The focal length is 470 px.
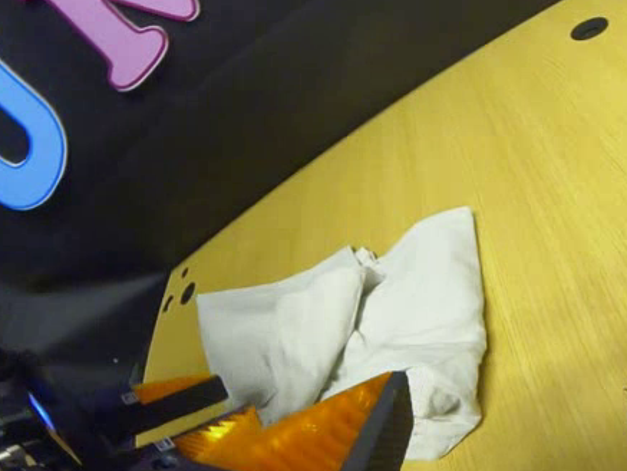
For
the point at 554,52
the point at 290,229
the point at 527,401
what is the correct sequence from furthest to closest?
1. the point at 290,229
2. the point at 554,52
3. the point at 527,401

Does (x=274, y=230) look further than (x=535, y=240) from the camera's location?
Yes

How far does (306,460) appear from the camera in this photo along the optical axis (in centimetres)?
10.6

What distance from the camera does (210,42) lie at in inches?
24.89

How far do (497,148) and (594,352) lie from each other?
304 mm

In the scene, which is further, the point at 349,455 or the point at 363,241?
the point at 363,241

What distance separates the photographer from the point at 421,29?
63.6cm

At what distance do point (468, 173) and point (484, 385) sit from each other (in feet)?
0.920

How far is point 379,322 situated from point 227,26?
1.661 feet

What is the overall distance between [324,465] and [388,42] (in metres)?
0.689

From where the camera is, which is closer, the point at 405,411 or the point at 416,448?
the point at 405,411

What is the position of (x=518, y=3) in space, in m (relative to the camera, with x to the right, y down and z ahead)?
(0.296, -0.421, 0.590)

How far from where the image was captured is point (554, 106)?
1.462 ft

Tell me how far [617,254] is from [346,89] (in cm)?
55.1

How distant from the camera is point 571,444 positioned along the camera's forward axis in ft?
0.789

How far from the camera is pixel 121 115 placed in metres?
0.715

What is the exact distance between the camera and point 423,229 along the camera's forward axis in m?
0.455

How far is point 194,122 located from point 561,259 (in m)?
0.628

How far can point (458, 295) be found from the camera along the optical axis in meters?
0.360

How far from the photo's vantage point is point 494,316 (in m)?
0.353

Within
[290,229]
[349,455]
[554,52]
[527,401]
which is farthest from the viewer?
[290,229]

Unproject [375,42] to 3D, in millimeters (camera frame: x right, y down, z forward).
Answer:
(77, -334, 653)

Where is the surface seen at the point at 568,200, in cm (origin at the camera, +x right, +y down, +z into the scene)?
(22.3, -3.3, 35.7)
